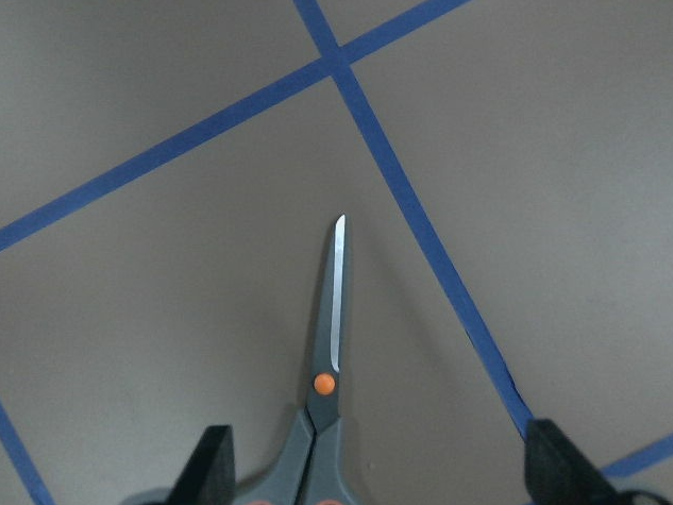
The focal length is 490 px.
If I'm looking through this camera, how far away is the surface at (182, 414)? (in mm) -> Around 248 millimeters.
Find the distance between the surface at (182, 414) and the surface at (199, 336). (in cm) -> It comes to 4.0 centimeters.
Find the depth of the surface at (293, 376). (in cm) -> Roughly 24.5 centimeters from the viewpoint.
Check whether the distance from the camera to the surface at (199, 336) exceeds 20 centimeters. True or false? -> True.
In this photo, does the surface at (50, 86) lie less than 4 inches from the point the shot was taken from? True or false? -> False.
